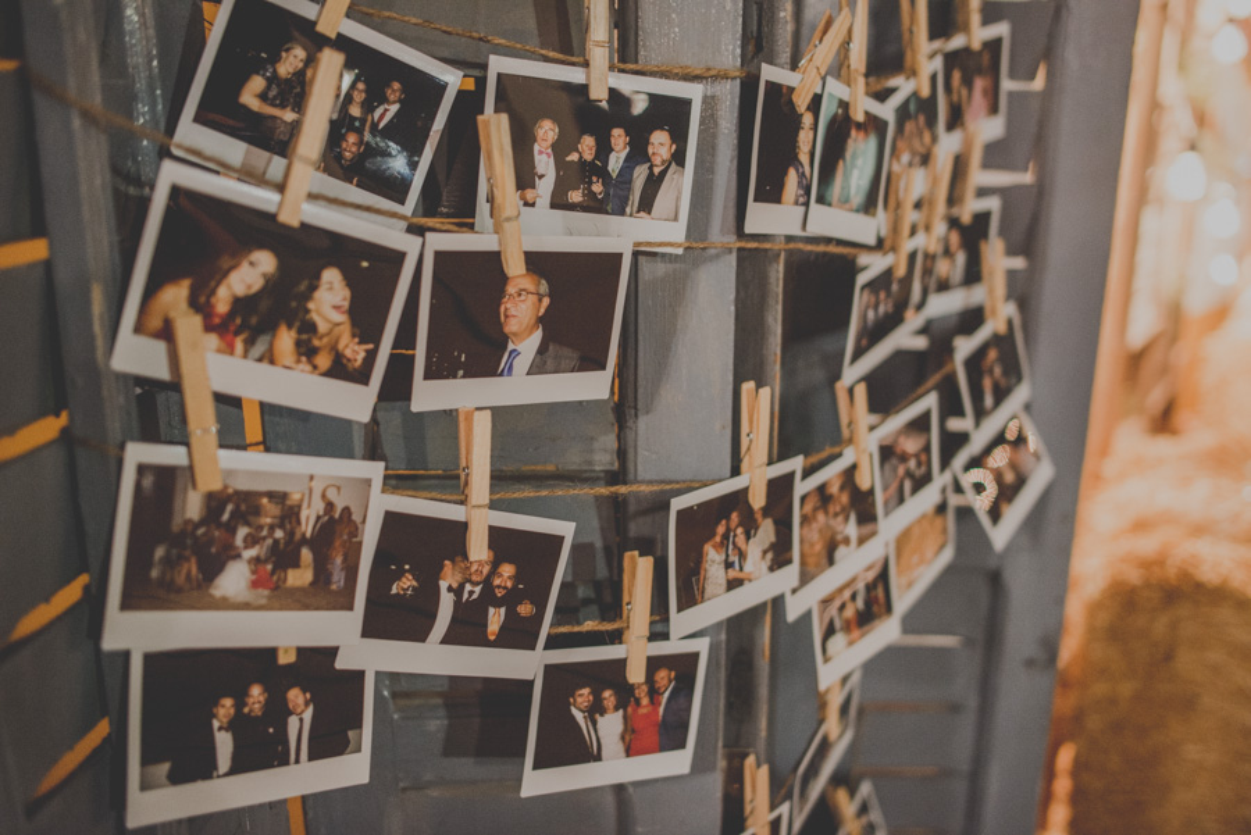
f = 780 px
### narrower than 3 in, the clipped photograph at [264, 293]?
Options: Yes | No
No

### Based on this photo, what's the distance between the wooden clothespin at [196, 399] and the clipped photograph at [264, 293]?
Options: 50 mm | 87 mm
50 mm

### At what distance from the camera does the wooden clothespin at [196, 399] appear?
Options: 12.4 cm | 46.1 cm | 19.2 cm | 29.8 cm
29.8 cm

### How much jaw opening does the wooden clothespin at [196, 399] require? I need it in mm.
11 mm

